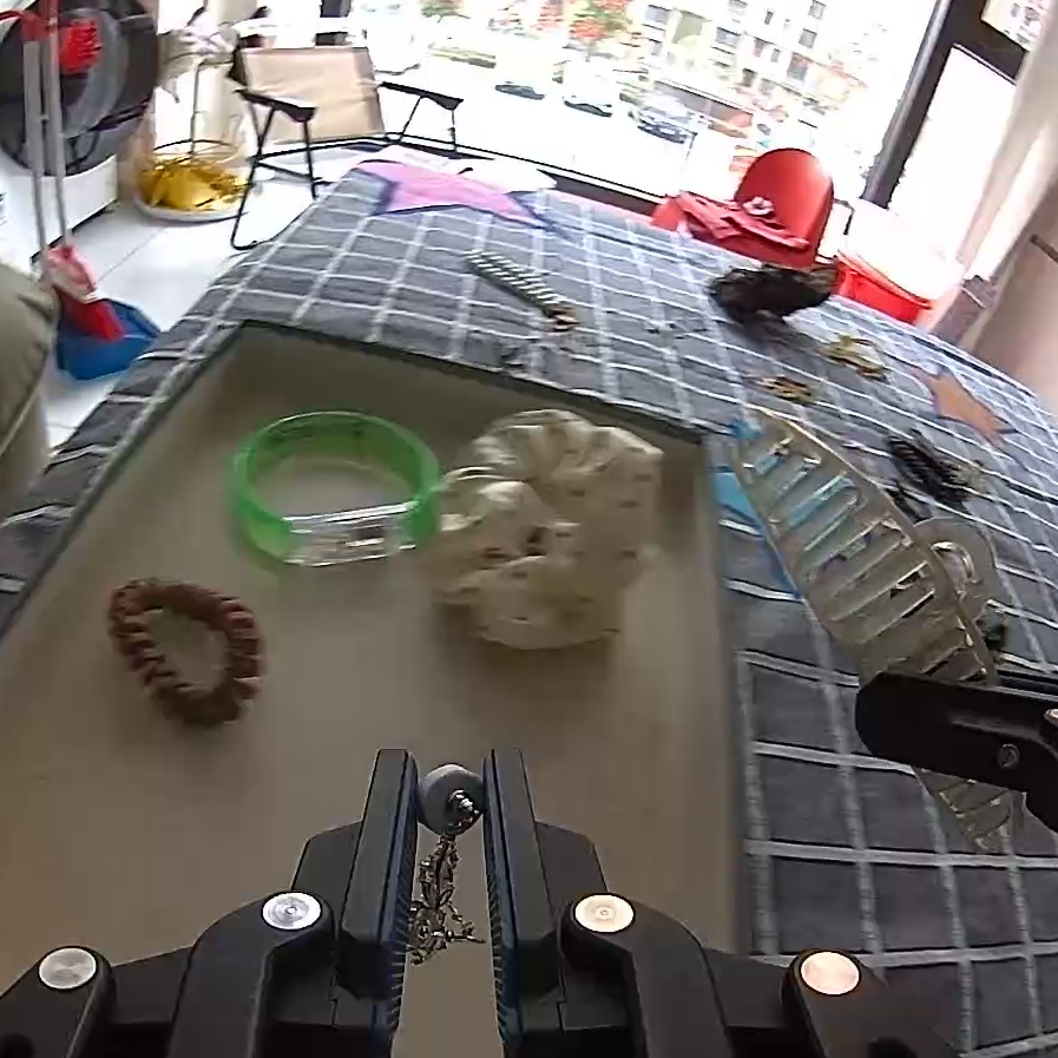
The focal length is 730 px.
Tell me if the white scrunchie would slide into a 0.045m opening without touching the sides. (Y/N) N
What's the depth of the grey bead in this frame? 0.122m or so.
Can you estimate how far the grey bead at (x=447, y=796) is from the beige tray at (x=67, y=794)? Straight line: 0.121m.
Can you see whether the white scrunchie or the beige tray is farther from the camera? I'd go with the white scrunchie.
